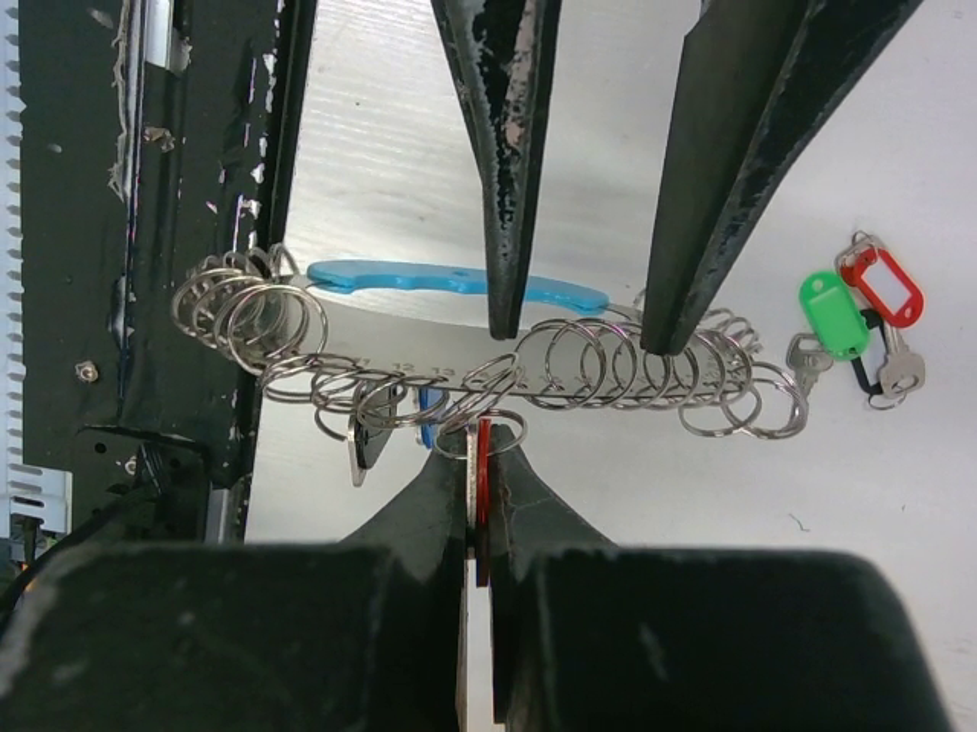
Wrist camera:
[request] To tow the red-tagged key at (873,273) further from the centre of the photo, which side of it should the rope be tied to, right or left?
[reply] Right
[request] If the robot turns its camera a little to the left, does the red-tagged key at (873,273) move toward the middle of the view?
[reply] No
[request] Which border of the image, left or right, is nearer to the silver key at (904,369)?
[reply] Right
